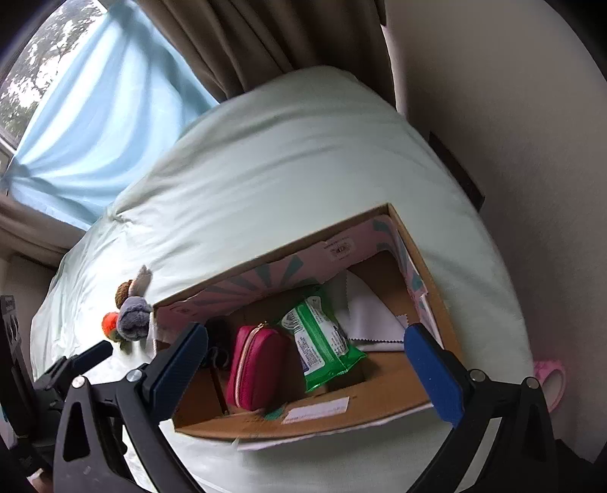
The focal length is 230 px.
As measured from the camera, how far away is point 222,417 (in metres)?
0.249

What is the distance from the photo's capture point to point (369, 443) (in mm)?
205

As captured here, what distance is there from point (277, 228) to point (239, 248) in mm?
69

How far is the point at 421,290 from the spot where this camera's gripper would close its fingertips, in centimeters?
11.0

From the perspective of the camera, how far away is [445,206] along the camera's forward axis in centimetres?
26.2

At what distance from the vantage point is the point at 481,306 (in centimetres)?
21.1

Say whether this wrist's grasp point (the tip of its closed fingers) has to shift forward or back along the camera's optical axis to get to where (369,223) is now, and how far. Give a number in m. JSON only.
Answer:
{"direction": "forward", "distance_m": 0.074}

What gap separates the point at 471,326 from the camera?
0.209 metres

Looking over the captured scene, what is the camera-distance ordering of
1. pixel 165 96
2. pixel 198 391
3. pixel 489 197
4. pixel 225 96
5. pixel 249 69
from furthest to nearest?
pixel 165 96 > pixel 225 96 > pixel 249 69 > pixel 489 197 > pixel 198 391

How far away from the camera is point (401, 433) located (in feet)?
0.647

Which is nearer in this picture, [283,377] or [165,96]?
[283,377]

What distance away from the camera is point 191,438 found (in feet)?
0.919

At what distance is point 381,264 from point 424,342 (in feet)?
0.582

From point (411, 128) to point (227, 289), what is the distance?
37.8 cm

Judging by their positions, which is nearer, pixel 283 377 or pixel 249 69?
pixel 283 377

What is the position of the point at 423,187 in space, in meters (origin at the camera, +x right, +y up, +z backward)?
(0.166, 0.101, -0.282)

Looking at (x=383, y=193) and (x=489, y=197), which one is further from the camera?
(x=489, y=197)

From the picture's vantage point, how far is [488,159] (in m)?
0.328

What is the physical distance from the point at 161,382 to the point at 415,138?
41.6 cm

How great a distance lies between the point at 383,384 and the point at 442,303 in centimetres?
10.7

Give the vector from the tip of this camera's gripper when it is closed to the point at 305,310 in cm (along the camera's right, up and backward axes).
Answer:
(0.1, -1.8, -12.1)

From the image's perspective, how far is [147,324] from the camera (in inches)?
14.13

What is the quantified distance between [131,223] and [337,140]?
0.595m

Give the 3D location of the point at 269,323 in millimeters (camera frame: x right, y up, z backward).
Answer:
(-45, -83, -297)

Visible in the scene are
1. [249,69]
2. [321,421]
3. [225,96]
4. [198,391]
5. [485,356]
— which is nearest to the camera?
[321,421]

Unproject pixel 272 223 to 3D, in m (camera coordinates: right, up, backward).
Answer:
(-0.049, 0.057, -0.353)

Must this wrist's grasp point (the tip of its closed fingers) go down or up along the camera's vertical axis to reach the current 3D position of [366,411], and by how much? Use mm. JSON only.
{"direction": "down", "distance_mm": 85}
